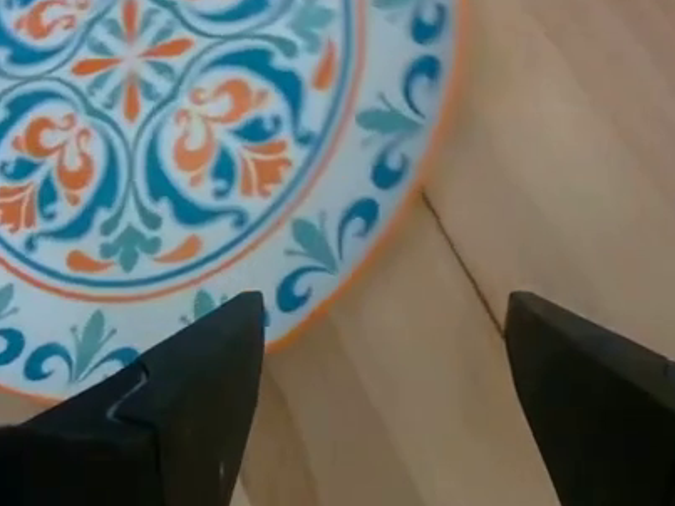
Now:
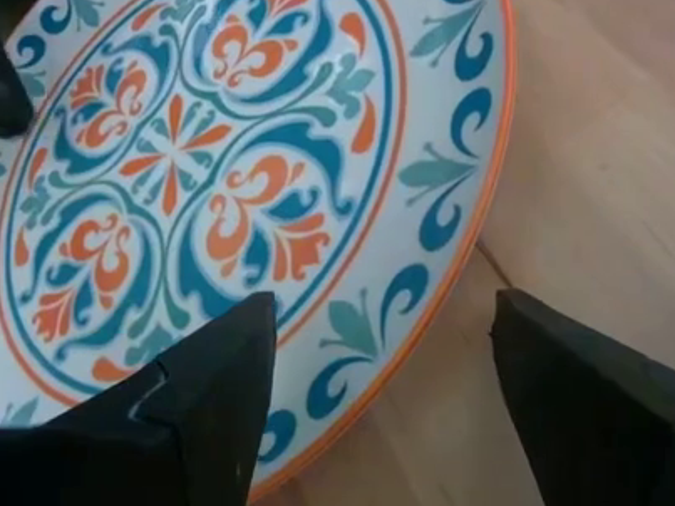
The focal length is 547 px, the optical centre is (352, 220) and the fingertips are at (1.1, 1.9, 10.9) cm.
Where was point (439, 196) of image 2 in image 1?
[390, 143]
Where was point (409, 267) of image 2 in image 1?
[362, 199]
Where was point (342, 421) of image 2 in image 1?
[309, 315]
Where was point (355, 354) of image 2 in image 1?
[317, 264]
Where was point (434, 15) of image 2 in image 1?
out of view
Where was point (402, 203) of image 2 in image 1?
[358, 143]
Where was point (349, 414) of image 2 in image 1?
[315, 315]
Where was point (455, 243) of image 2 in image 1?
[403, 188]
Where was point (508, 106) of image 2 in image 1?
[453, 80]
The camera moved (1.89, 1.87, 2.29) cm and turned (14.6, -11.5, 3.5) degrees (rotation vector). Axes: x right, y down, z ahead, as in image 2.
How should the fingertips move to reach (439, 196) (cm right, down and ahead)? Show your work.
Same point in image 1: (390, 143)
Lens distortion: small
With the camera's turn undone = (390, 143) rotated by (-14.6, 11.5, -3.5) degrees = (503, 278)
Shift in y = 278 - 196 = 82 px
Pixels from centre = 278 - 220 = 58 px
Depth = (focal length * move down - pixels from centre * move ahead) / shift = (547 * 1.87 - 58 * 2.29) / 82 = (1022.89 - 132.82) / 82 = 890.07 / 82 = 10.9 cm
Right of the camera = (x - centre x) * depth / focal length = (439 - 352) * 10.9 / 547 = 1.7 cm
Down from the camera = (y - centre y) * depth / focal length = (196 - 220) * 10.9 / 547 = -0.5 cm
Offset = (right, down, depth) - fingertips = (1.7, -0.5, 10.9) - (1.1, 1.9, 10.9) = (0.6, -2.4, 0.0) cm
If I closed now, would that point be between the fingertips? no
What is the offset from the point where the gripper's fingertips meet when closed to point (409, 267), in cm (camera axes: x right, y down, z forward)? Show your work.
Same point in image 1: (362, 199)
Lens distortion: small
With the camera's turn undone = (362, 199) rotated by (-14.6, 11.5, -3.5) degrees = (479, 338)
Shift in y = 338 - 267 = 71 px
Pixels from centre = 338 - 220 = 118 px
Depth = (focal length * move down - pixels from centre * move ahead) / shift = (547 * 1.87 - 118 * 2.29) / 71 = (1022.89 - 270.22) / 71 = 752.67 / 71 = 10.6 cm
Right of the camera = (x - centre x) * depth / focal length = (409 - 352) * 10.6 / 547 = 1.1 cm
Down from the camera = (y - centre y) * depth / focal length = (267 - 220) * 10.6 / 547 = 0.9 cm
Offset = (right, down, depth) - fingertips = (1.1, 0.9, 10.6) - (1.1, 1.9, 10.9) = (0.0, -1.0, -0.3) cm
If I closed now, would that point be between the fingertips? maybe
